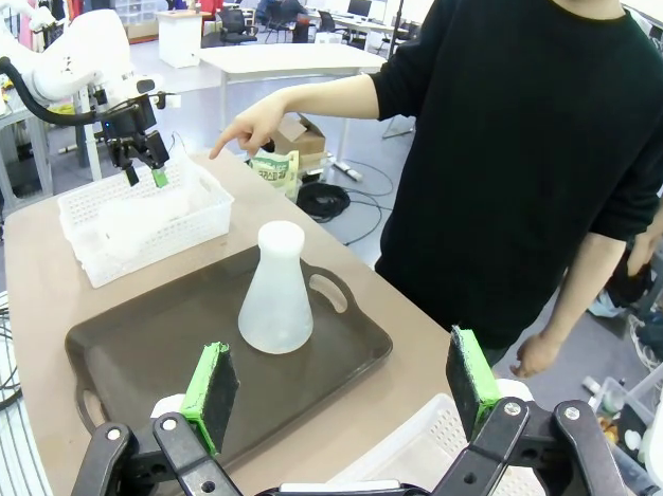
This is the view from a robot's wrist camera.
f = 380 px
Between the spot at pixel x=199, y=88 and the spot at pixel x=334, y=165, the one that lies farther from the camera is the spot at pixel x=199, y=88.
From the lens, the spot at pixel x=353, y=189 is about 2.67 meters away.
From the viewpoint of this photo, the spot at pixel x=482, y=427 is 0.08 meters away.
Seen from the camera, the spot at pixel x=540, y=392 lies at a depth of 1.55 meters.
Seen from the camera, the spot at pixel x=61, y=153 lies at a depth of 2.57 meters.
From the viewpoint of this photo, the spot at pixel x=238, y=169 is 0.88 meters away.
